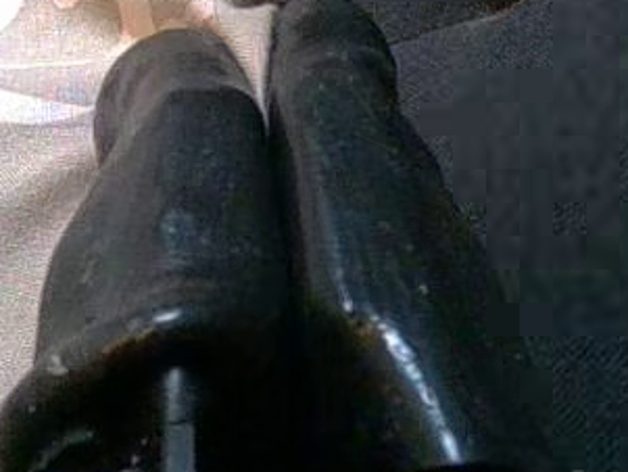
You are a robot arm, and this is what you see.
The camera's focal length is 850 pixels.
Point (190, 32) or point (40, 9): which one is farther away from the camera?
Options: point (190, 32) | point (40, 9)
Answer: point (40, 9)
which is deeper point (566, 40) or point (7, 153)
Options: point (566, 40) | point (7, 153)
Answer: point (566, 40)
Is it point (372, 38) or point (59, 174) that's closer to the camera?
Options: point (59, 174) | point (372, 38)
Answer: point (59, 174)
From the camera, how far is point (247, 32)?
Options: 18.5 cm | 11.5 cm
Answer: 11.5 cm
How long would a straight line from point (59, 174) to point (40, 9) be?
Options: 2.2 cm | 4.1 cm | 7.7 cm | 14.5 cm
Answer: 4.1 cm
